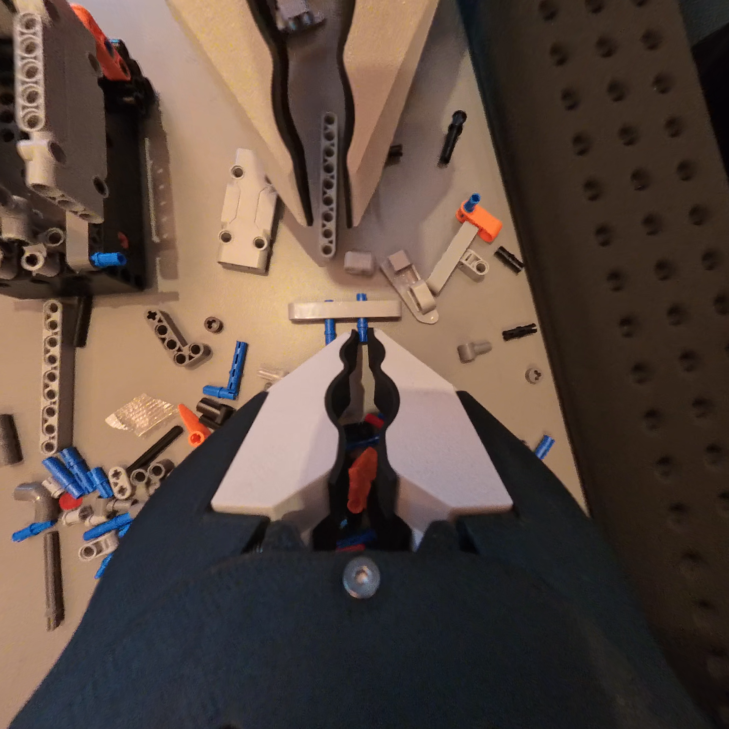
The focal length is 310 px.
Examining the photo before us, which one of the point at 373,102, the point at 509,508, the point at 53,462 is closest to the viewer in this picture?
the point at 509,508

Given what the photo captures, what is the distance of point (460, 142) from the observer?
6.28 inches

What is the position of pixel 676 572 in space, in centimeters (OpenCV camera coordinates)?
(14.0, 9.4, 13.8)

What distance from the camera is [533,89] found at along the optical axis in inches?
5.63

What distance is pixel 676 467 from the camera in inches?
5.46

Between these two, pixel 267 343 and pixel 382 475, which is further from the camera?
pixel 267 343

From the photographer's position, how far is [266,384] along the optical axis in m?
0.150

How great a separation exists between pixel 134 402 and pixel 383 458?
0.455ft

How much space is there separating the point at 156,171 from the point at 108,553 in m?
0.183

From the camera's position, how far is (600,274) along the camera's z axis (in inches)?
5.54

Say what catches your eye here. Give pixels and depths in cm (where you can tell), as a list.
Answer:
- short grey beam (343,310): 14.6 cm
- long beam (328,185): 15.3 cm
- blue pin (362,325)

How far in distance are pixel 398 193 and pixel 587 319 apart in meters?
0.111

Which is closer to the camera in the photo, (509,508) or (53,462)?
(509,508)

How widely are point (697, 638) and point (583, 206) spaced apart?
20.2 cm

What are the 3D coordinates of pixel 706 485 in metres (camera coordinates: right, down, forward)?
(0.154, 0.055, 0.138)

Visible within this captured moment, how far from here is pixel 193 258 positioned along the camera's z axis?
0.153m

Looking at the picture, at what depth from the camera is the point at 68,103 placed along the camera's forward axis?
0.103m

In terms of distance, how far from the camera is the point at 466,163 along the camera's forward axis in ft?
0.523
